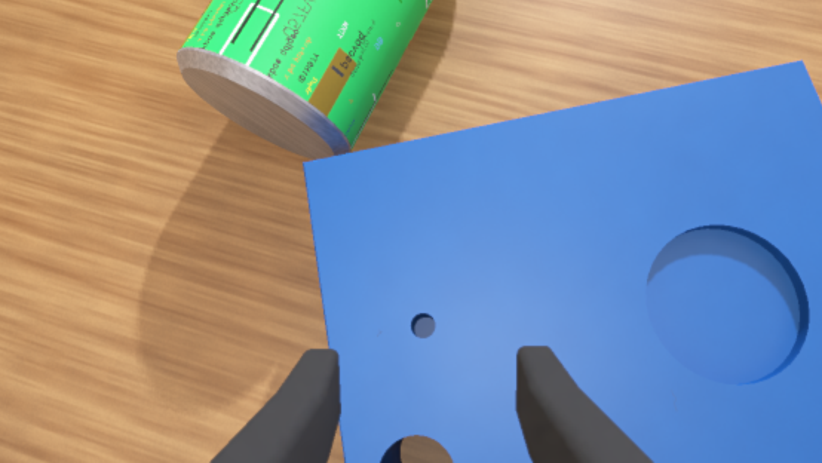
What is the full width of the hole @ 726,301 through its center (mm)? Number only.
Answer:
43
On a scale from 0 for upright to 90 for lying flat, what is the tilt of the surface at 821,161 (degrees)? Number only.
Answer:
90
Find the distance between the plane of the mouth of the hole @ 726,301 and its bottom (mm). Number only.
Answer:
5
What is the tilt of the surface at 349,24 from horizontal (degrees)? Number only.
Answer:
44
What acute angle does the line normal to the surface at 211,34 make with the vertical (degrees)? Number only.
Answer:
21
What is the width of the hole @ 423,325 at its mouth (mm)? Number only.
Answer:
7
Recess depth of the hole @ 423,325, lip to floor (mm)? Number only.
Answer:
13
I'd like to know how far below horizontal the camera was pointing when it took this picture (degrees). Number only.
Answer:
75
